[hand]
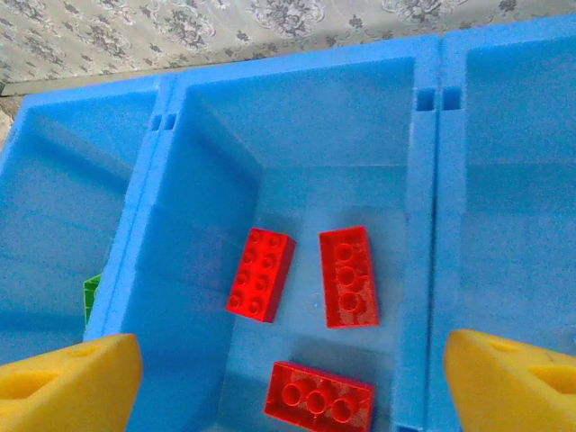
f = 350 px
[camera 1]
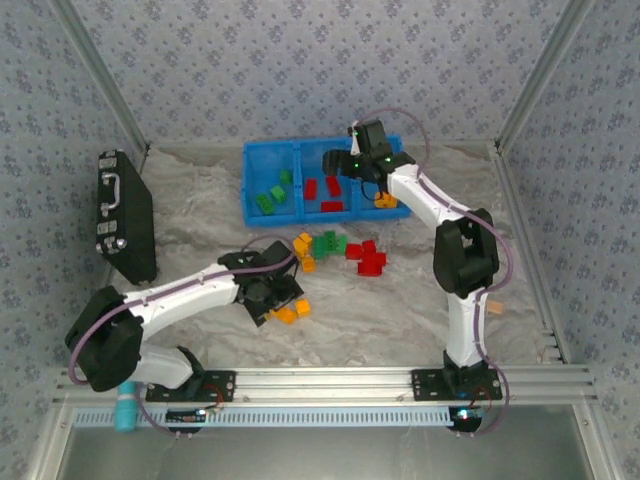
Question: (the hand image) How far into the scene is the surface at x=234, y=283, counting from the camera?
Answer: About 10.2 inches

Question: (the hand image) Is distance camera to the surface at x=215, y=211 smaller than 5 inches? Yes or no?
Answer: No

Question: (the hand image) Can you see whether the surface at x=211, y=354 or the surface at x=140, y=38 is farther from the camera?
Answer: The surface at x=140, y=38

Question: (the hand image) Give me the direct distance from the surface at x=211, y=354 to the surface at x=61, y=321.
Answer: About 5.9 inches

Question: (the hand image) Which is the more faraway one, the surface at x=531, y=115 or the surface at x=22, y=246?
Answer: The surface at x=22, y=246

